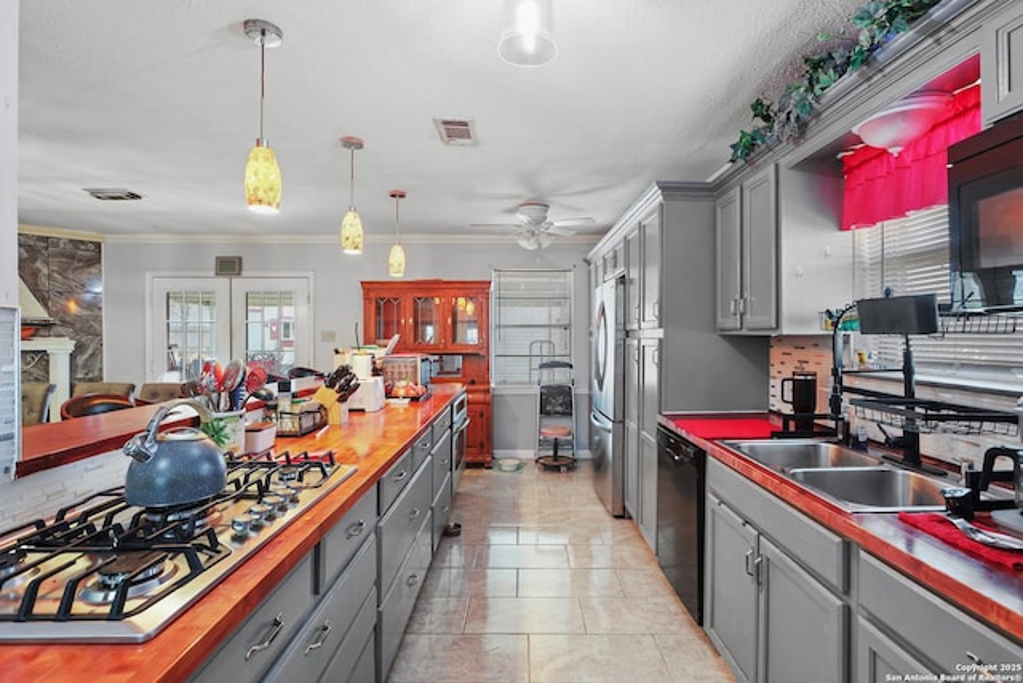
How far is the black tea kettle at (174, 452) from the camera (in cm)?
107.0
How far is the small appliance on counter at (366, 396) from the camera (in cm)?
310.5
